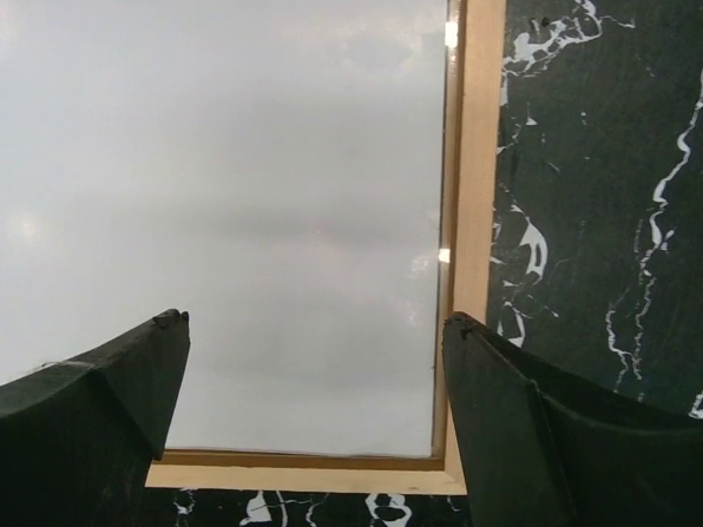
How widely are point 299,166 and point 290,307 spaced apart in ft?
0.226

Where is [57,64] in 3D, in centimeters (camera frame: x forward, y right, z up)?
(22.1, -13.0, 8.8)

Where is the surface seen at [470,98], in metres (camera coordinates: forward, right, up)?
(0.207, 0.048, 0.067)

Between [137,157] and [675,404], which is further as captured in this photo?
[675,404]

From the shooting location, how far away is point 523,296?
24.9cm

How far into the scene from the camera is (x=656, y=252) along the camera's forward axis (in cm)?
24.0

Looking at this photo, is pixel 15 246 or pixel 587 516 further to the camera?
pixel 15 246

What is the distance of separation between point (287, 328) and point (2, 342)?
151mm

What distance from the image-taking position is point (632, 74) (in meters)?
0.216

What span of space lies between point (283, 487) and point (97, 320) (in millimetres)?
131

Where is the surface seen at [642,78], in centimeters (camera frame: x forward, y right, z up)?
(21.7, 12.2, 7.8)

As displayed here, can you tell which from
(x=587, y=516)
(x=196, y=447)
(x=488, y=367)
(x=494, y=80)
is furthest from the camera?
(x=196, y=447)

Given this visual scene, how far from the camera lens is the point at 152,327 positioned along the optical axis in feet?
0.405

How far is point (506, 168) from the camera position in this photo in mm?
230

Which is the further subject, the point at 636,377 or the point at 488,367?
the point at 636,377

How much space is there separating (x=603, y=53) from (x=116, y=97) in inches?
8.30

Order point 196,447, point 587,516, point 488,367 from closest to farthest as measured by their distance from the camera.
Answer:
point 587,516 < point 488,367 < point 196,447

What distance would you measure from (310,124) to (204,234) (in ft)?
0.238

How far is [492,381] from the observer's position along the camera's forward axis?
0.343 ft

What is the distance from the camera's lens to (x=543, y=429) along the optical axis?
80 mm

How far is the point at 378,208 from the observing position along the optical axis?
23.6cm

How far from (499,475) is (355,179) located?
156mm

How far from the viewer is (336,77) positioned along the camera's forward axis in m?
0.219
